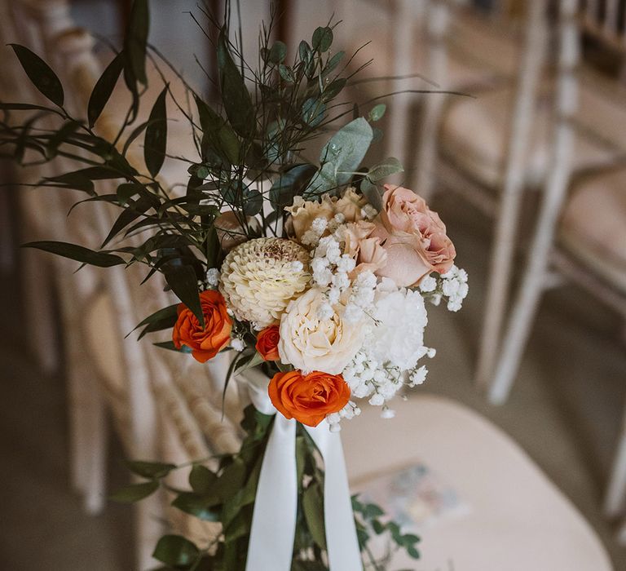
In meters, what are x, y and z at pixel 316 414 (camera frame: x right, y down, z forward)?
(0.00, 0.09, 0.55)

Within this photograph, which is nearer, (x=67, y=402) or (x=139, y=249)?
(x=139, y=249)

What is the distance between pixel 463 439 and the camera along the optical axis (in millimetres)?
1161

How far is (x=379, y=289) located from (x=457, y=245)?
2061 mm

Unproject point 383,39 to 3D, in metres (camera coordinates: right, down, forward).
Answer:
(0.22, -0.78, 2.41)

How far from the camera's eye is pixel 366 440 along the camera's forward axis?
1137mm

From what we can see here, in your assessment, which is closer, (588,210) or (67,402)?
(588,210)

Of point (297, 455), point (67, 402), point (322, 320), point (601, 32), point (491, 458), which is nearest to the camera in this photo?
point (322, 320)

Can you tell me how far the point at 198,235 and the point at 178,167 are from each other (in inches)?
36.5

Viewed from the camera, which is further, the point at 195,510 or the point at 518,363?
the point at 518,363

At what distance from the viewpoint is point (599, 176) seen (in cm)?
171

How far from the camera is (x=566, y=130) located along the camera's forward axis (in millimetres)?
1657

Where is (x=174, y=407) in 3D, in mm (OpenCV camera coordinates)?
(-199, 174, 1080)

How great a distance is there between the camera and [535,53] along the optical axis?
5.25 ft

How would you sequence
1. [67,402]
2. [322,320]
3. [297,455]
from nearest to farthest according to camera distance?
[322,320], [297,455], [67,402]

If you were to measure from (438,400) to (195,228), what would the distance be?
0.76 meters

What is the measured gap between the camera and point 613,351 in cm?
217

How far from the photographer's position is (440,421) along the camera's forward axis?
46.8 inches

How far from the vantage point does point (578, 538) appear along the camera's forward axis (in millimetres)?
1026

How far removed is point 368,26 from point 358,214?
2719mm

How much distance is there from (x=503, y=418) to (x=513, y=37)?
47.9 inches

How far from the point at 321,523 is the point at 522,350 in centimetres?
157

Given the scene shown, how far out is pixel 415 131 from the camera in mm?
3254
